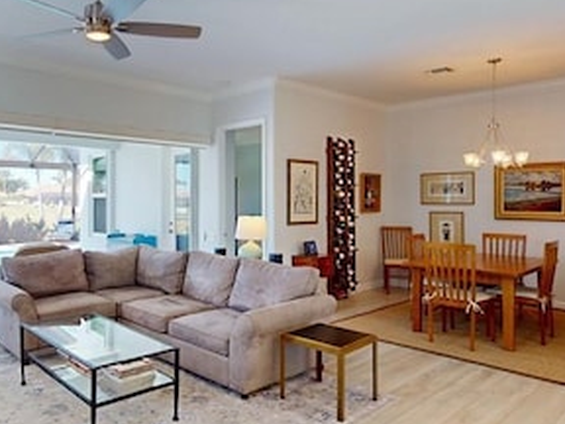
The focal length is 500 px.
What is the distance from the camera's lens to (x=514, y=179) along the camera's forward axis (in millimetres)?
7010

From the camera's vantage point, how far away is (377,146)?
784cm

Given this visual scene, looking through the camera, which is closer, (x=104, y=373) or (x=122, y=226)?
(x=104, y=373)

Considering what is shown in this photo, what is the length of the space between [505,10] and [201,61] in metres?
2.64

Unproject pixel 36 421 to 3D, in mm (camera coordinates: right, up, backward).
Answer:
(-1520, -1281, -2890)

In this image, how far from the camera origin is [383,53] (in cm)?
506

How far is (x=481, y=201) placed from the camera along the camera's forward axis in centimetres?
727

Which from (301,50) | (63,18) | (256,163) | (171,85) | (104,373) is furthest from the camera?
(256,163)

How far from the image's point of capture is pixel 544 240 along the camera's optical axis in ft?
22.4

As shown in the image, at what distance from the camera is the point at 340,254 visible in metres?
6.87

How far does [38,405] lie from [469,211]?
602 centimetres

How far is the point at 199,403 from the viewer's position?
3320mm

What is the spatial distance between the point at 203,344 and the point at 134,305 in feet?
3.20

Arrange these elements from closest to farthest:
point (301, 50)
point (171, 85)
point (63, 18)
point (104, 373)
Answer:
point (104, 373) < point (63, 18) < point (301, 50) < point (171, 85)

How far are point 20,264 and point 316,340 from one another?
2791mm

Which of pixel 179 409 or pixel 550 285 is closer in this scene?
pixel 179 409

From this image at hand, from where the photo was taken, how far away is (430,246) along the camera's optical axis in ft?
16.7

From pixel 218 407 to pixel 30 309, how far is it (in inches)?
68.9

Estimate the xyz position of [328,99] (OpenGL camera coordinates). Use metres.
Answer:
(0.53, 1.49, -6.76)

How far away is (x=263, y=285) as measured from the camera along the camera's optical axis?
14.1 feet

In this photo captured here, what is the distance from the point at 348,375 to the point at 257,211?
3.30m

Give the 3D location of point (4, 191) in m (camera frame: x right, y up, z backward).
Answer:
(-4.87, 0.36, -8.05)

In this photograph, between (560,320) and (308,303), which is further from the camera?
(560,320)
